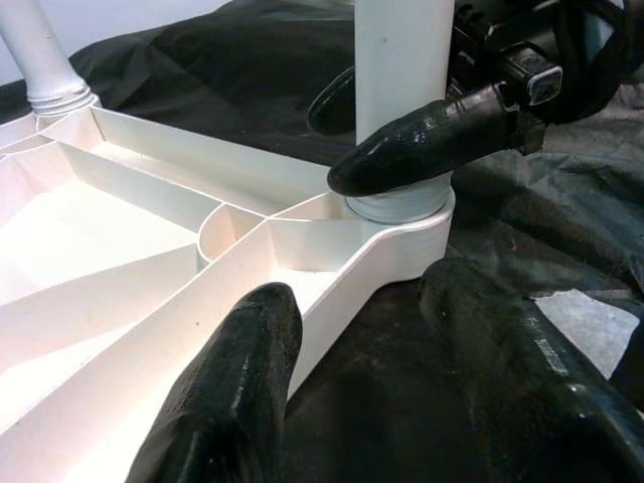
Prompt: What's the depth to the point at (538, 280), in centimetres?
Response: ~20.5 cm.

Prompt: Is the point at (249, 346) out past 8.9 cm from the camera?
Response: No.

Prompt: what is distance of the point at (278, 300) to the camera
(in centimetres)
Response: ~8.8 cm.

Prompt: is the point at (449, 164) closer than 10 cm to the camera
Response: No.

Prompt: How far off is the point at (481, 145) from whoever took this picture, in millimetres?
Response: ~149 mm.

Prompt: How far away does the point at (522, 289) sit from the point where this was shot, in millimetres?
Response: ~203 mm.

